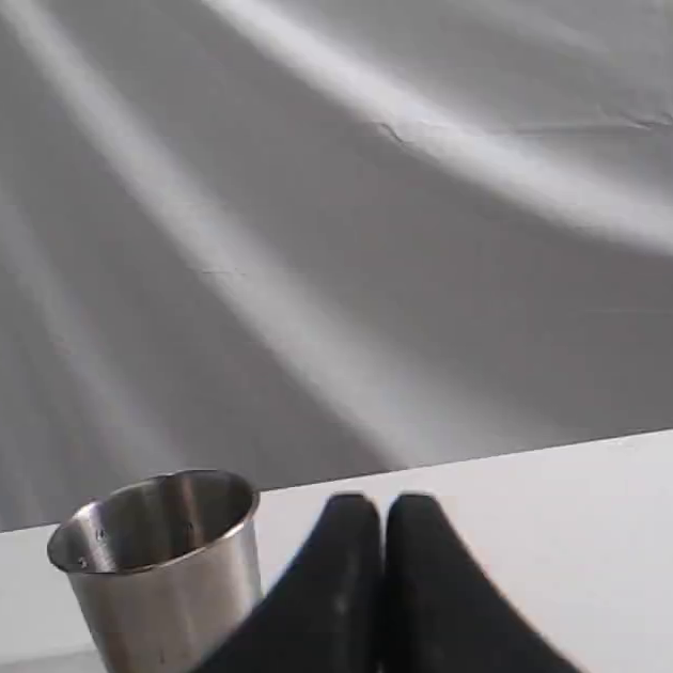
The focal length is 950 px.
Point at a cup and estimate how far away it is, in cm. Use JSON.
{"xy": [158, 583], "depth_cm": 37.3}
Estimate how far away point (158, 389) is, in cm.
105.5
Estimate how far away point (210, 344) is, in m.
1.05
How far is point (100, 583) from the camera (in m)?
0.37
